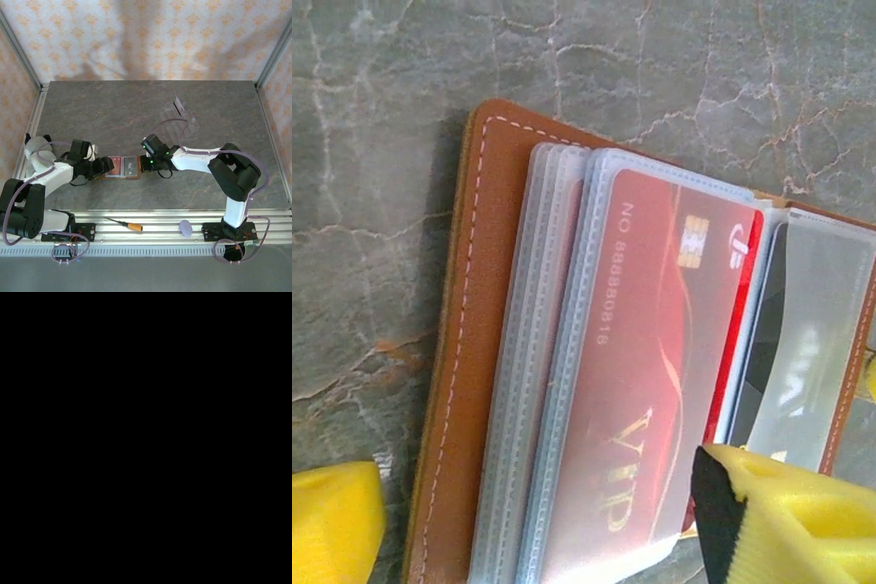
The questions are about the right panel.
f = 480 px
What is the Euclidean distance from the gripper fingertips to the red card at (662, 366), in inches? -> 1.4 inches
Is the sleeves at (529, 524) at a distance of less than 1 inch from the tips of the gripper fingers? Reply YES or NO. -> YES
